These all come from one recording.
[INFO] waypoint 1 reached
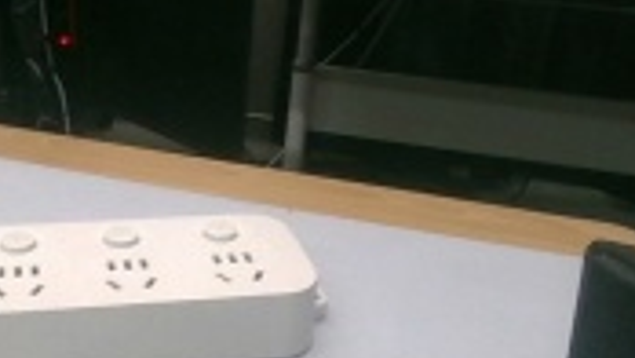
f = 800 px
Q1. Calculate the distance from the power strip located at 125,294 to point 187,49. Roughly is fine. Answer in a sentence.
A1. Point 187,49 lies at a distance from the power strip located at 125,294 of about 1.9 metres.

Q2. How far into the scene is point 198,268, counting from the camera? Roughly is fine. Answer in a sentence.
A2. The distance from the camera to point 198,268 is 0.3 metres.

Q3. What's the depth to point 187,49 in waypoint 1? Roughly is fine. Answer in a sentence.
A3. The camera is separated from point 187,49 in waypoint 1 by 2.1 metres.

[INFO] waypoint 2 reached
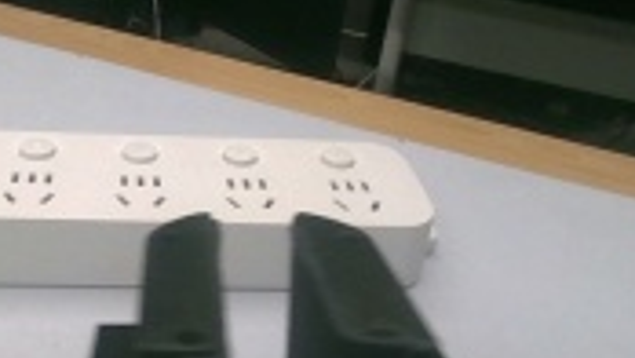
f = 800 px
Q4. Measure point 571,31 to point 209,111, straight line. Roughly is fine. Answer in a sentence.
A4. The distance of point 571,31 from point 209,111 is about 1.5 metres.

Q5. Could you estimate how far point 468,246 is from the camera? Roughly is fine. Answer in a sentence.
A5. The distance between the camera and point 468,246 comes out to 0.4 metres.

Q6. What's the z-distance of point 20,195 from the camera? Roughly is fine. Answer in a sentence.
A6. The distance from the camera to point 20,195 is 0.3 metres.

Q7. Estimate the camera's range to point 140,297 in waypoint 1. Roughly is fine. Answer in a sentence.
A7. From the lens, point 140,297 in waypoint 1 is about 0.3 metres away.

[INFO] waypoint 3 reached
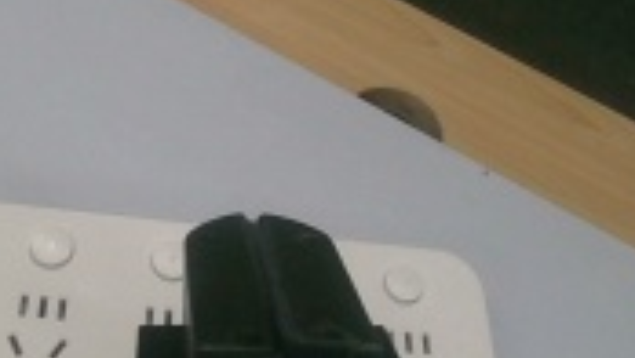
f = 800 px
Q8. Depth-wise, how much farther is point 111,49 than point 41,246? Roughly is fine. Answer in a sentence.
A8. The depth of point 111,49 exceeds that of point 41,246 by 0.1 metres.

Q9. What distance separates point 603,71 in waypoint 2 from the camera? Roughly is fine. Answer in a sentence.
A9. The z-distance from the camera to point 603,71 in waypoint 2 is 1.8 metres.

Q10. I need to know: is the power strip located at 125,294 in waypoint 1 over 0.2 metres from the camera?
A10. Yes

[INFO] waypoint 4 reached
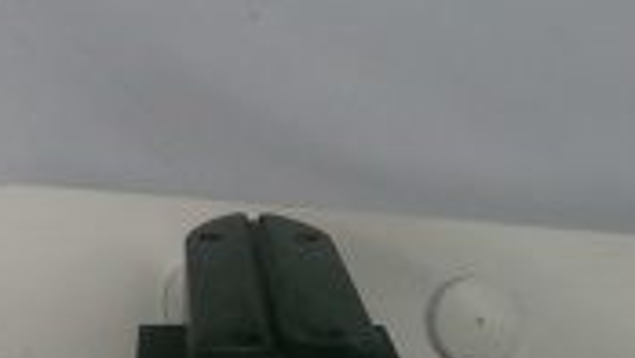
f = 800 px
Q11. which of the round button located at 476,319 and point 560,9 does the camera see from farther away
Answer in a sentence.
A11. From the camera's viewpoint, the farther of the round button located at 476,319 and point 560,9 is point 560,9.

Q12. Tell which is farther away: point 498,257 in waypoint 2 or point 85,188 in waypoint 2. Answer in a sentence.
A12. Comparing point 85,188 in waypoint 2 and point 498,257 in waypoint 2, the more distant object is point 498,257 in waypoint 2.

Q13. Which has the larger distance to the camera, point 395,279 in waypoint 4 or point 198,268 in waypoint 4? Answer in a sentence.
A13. Looking at point 395,279 in waypoint 4 and point 198,268 in waypoint 4, the one further back is point 395,279 in waypoint 4.

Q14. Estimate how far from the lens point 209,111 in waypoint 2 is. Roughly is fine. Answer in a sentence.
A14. The range from the camera to point 209,111 in waypoint 2 is 0.4 metres.

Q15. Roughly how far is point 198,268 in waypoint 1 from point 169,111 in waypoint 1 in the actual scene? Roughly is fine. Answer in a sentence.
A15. The direct distance between point 198,268 in waypoint 1 and point 169,111 in waypoint 1 works out to 2.0 metres.

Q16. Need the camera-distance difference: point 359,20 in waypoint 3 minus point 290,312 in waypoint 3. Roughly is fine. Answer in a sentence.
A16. Point 359,20 in waypoint 3 is more remote from the camera than point 290,312 in waypoint 3 by 0.4 metres.

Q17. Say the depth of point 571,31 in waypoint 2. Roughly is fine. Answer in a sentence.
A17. Relative to the camera, point 571,31 in waypoint 2 sits at a depth of 1.8 metres.

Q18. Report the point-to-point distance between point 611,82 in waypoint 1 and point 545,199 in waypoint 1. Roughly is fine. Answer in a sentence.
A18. The estimated distance from point 545,199 in waypoint 1 to point 611,82 in waypoint 1 is 0.3 metres.

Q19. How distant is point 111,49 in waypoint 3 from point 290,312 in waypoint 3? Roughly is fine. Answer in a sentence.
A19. Between point 290,312 in waypoint 3 and point 111,49 in waypoint 3, the distance is 0.3 metres.

